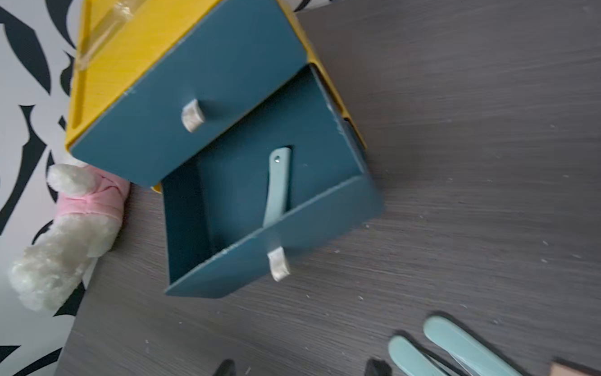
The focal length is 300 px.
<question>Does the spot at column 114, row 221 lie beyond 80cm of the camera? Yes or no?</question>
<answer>No.</answer>
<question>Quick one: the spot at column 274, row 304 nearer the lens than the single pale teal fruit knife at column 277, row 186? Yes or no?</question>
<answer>No.</answer>
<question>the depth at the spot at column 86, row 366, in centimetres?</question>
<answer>49.5cm.</answer>
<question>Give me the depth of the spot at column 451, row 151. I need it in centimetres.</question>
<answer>31.2cm.</answer>
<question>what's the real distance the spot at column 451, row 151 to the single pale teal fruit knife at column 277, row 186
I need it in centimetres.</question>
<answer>18.4cm.</answer>
